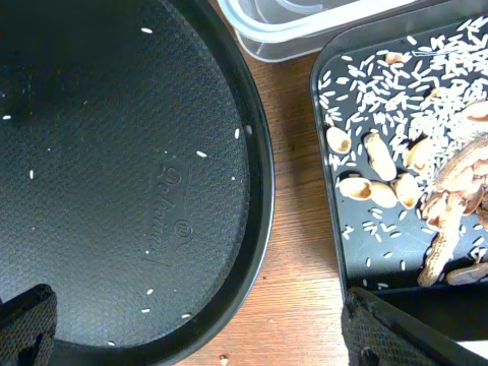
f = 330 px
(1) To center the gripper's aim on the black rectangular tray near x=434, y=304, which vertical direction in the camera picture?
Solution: down
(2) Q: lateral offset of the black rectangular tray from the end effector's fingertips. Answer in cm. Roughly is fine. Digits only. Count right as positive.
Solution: +16
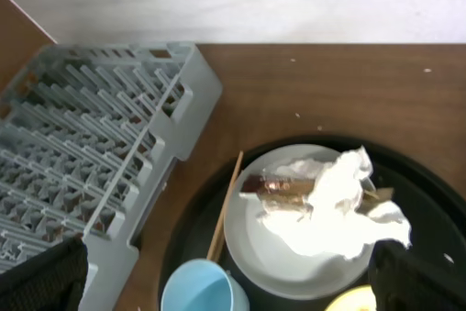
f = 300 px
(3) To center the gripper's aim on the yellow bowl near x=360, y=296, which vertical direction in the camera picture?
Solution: down
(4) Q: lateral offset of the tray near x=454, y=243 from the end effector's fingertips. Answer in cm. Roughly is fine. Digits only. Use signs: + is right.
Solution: +23
